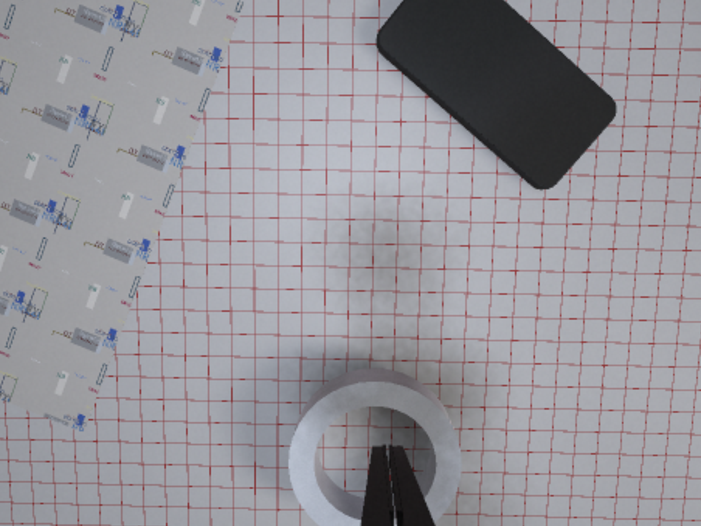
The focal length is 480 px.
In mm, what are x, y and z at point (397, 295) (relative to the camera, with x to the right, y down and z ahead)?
(31, 21, 309)

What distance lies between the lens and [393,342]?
0.313 meters

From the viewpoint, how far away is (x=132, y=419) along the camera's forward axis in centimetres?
32.4

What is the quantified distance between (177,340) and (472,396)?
7.77 inches

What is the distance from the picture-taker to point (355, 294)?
31.0 centimetres

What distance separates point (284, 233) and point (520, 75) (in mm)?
172

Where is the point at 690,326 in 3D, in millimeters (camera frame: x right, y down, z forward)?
(220, 41, 307)

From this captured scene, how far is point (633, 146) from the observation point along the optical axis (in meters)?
0.294

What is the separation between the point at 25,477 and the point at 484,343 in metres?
0.323

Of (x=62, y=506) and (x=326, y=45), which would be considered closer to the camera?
(x=326, y=45)

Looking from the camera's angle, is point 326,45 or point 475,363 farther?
point 475,363

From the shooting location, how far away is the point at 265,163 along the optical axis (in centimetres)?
30.1

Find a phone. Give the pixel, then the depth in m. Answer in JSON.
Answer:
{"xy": [495, 73], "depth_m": 0.283}

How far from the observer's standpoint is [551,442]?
31.9 cm

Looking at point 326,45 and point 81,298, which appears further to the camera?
point 81,298

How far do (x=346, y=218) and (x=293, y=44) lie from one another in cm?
11.0

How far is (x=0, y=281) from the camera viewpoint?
12.37 inches

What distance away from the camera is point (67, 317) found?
0.316 meters
